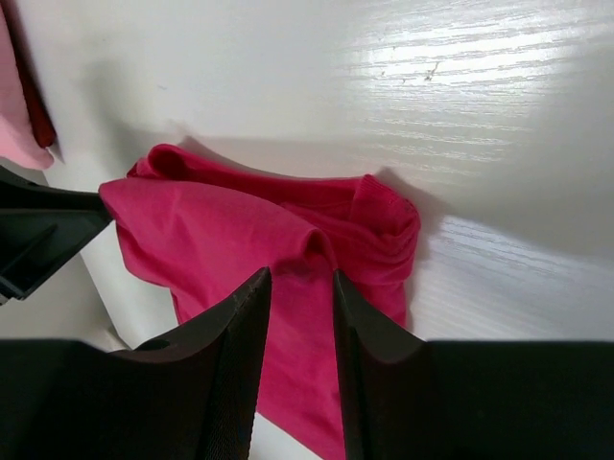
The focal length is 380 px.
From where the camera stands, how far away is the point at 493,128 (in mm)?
126

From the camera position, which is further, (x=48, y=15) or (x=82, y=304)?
(x=82, y=304)

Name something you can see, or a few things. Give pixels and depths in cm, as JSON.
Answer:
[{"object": "table", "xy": [480, 67], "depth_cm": 12.1}]

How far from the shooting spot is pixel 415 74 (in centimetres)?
13.6

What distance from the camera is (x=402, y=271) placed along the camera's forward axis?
0.546 feet

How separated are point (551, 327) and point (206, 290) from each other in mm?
195

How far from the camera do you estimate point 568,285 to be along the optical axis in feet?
0.430

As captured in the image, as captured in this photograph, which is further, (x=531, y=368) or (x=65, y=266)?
(x=65, y=266)

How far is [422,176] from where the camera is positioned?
15.2 cm

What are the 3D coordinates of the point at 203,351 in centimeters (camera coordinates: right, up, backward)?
(-2.1, -2.3, -7.0)

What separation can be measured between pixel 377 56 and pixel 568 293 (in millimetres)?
112

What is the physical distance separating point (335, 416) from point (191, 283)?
128mm

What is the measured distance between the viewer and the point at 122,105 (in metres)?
0.310

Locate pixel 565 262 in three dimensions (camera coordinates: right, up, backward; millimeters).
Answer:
(86, -12, -129)

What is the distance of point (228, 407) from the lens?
0.245 feet

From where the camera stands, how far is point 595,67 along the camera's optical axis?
102 millimetres

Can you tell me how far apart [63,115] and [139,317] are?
31.2 cm

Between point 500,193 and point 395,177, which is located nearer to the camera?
point 500,193
